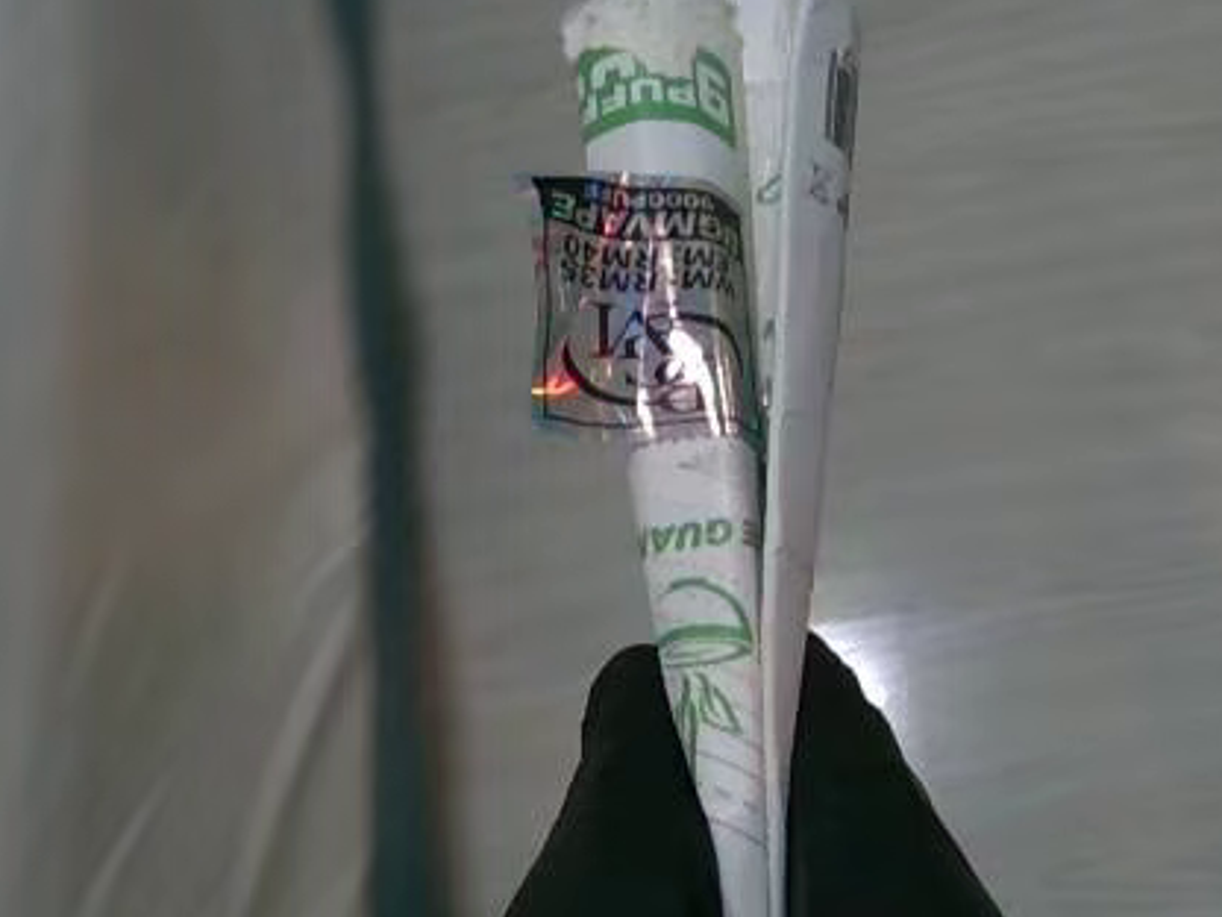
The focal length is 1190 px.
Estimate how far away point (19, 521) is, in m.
0.398
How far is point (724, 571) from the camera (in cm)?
8.2
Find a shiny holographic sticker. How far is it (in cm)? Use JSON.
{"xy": [641, 280], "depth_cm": 9.2}
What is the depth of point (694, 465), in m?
0.086
